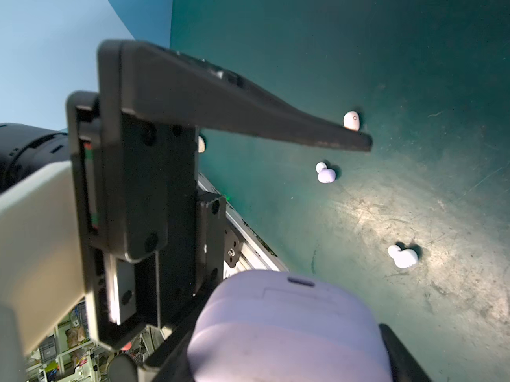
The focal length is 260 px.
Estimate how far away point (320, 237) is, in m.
0.34
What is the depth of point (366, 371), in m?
0.07
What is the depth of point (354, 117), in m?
0.27
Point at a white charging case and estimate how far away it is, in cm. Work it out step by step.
Pixel: (288, 355)
Endpoints: (196, 322), (391, 377)
Span in pixels = sqrt((391 - 196)^2 + (377 - 322)^2) = 203 px
Real span: about 5.4 cm
Depth = focal length * real span / span in pixels = 260 * 5.4 / 203 = 6.9 cm
